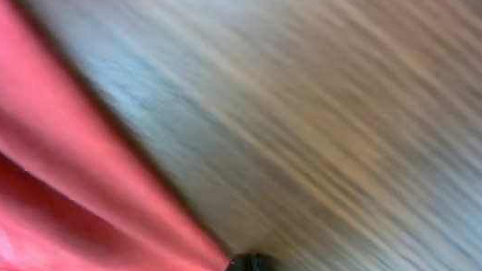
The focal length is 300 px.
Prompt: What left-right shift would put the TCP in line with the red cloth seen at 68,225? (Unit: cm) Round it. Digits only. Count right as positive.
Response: -7

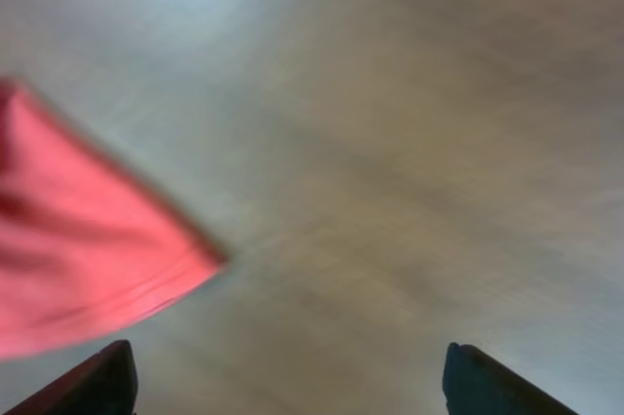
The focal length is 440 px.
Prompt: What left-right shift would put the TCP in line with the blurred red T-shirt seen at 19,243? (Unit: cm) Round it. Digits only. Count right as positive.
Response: -15

